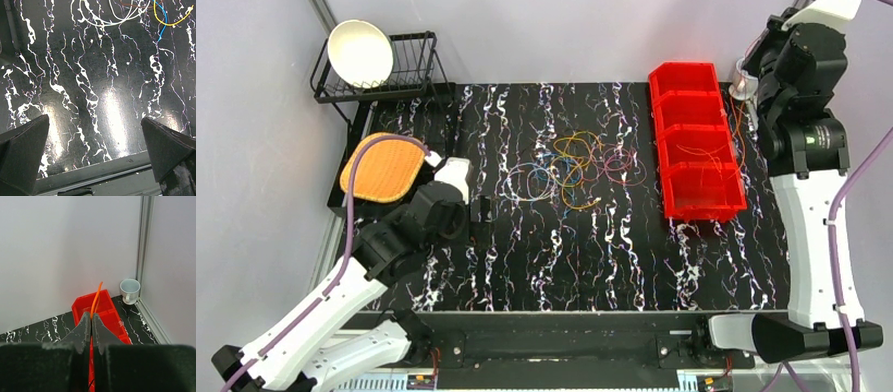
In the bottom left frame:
- the depth at the white cup at [129, 290]?
- 0.727 m
- the depth at the surface at [171, 222]?
- 0.442 m
- the depth at the surface at [145, 245]?
- 0.596 m
- the depth at the surface at [20, 324]?
- 0.730 m
- the depth at the surface at [162, 294]?
- 0.593 m
- the depth at the surface at [128, 312]?
- 0.727 m
- the depth at the surface at [34, 257]?
- 0.519 m
- i need the depth for the surface at [89, 287]
- 0.698 m
